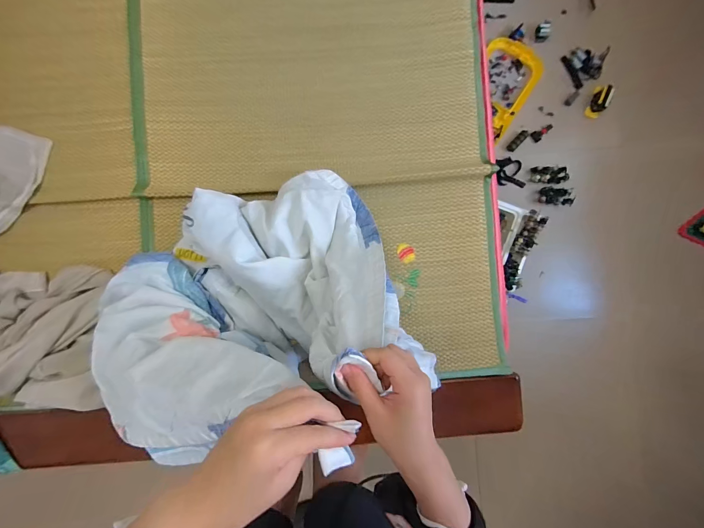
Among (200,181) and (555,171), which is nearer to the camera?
(200,181)

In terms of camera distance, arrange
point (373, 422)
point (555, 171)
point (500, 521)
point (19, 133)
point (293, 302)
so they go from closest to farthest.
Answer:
1. point (373, 422)
2. point (293, 302)
3. point (19, 133)
4. point (555, 171)
5. point (500, 521)

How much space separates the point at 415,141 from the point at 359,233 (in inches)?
10.71

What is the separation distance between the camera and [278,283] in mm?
533

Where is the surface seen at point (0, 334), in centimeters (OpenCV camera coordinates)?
(-67.8, 13.7, 61.1)

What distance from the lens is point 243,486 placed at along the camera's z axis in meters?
0.21

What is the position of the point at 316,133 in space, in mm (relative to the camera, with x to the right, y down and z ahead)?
(-76, -285, 689)

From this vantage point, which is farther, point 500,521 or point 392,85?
point 500,521

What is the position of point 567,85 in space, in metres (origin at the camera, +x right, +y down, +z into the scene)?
(0.742, -0.614, 1.089)

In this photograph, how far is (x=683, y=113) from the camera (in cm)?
122.7

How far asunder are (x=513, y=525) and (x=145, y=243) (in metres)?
1.91

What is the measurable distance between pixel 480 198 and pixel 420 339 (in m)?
0.32

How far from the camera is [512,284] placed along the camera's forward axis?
3.289 feet

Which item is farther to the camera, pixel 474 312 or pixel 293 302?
pixel 474 312

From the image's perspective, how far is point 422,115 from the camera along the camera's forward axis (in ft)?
2.21

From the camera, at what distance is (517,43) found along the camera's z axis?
3.549ft

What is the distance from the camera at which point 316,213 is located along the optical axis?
547 millimetres

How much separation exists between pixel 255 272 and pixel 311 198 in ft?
0.52

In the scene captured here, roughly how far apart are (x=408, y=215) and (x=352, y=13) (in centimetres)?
46.8

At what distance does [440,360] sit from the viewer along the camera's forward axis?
65.5cm

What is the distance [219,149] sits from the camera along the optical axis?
2.211ft

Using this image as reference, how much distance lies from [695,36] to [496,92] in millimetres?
811

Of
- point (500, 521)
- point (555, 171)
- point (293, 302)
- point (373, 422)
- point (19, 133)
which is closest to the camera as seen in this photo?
point (373, 422)
